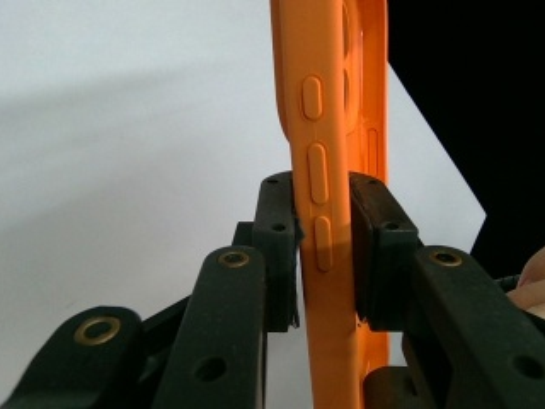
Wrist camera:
Question: When you look at this picture and think about how far things are from the camera, which would you say is nearer, the spot at pixel x=249, y=201 or the spot at pixel x=51, y=321?
Answer: The spot at pixel x=51, y=321.

Question: What is the true 3D distance from the spot at pixel x=130, y=222 to the spot at pixel x=227, y=19? Roughly is fine.
Answer: 196 millimetres.

Question: Work out how far the spot at pixel x=130, y=222 is from the camera's viewpoint. Roughly is fine.
Answer: 192 millimetres.

Question: The spot at pixel x=62, y=251 — depth? Roughly is fine.
Answer: 169 millimetres.

Question: Say the depth of the spot at pixel x=251, y=113. Roughly is fine.
Answer: 278 millimetres.

